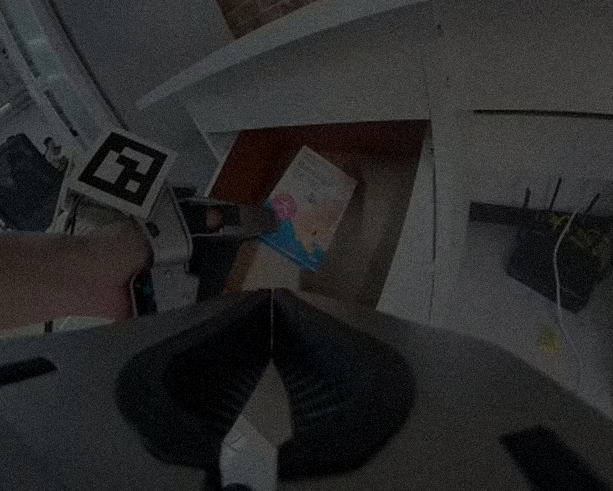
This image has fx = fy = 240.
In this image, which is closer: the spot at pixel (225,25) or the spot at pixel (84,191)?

the spot at pixel (84,191)

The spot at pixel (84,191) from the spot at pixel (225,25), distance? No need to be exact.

0.83 m

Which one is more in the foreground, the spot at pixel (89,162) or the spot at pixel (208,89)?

the spot at pixel (89,162)

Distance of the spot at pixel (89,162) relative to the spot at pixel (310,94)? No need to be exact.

0.18 m

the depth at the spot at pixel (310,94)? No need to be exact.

0.17 m

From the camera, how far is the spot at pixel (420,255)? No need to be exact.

0.22 m

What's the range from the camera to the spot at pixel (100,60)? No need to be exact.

0.35 m

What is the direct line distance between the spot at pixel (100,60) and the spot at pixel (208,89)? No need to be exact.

0.47 m

